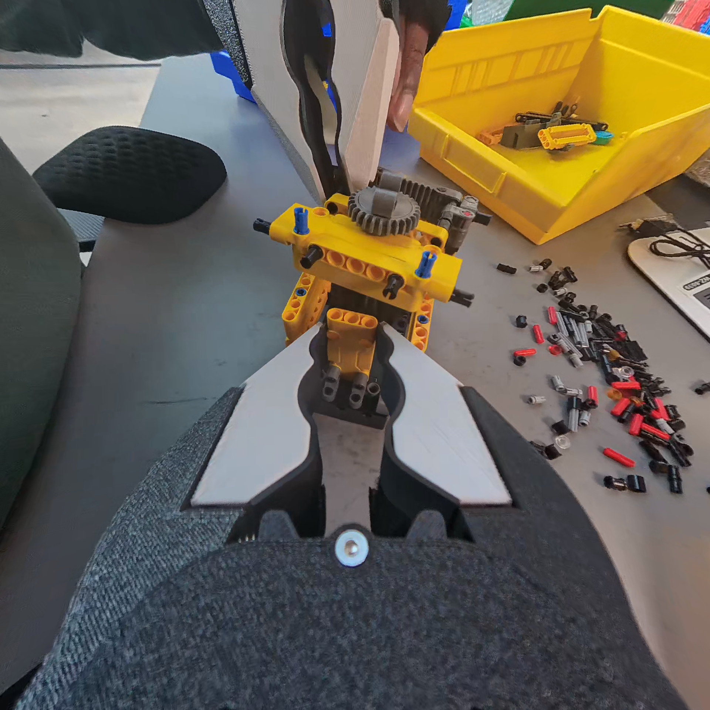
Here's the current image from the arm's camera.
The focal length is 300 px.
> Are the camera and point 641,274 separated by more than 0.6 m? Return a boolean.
False
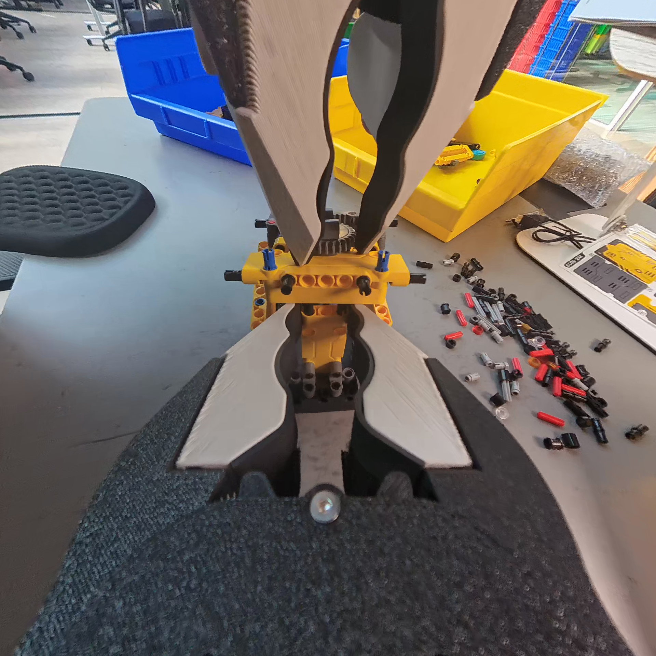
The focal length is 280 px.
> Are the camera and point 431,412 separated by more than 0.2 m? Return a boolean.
False
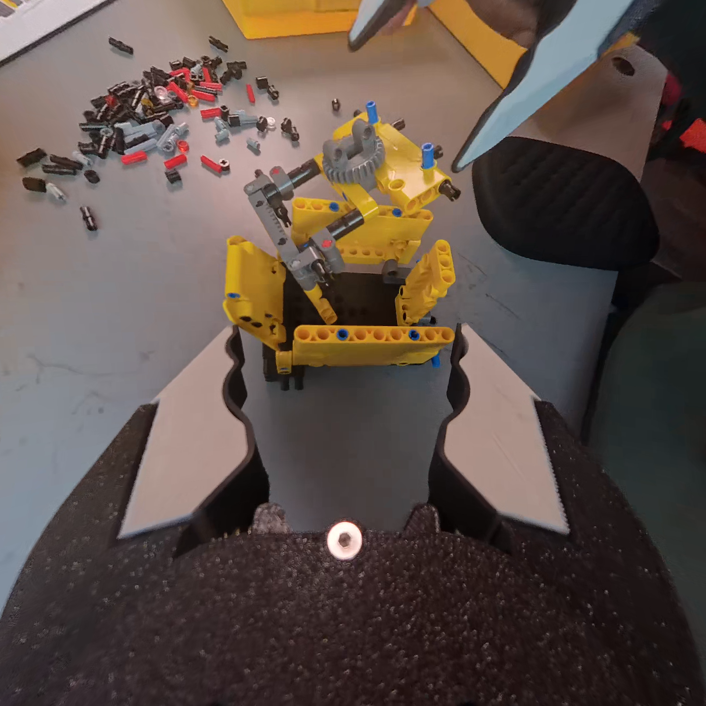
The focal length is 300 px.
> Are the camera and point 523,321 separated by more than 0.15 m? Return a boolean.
True
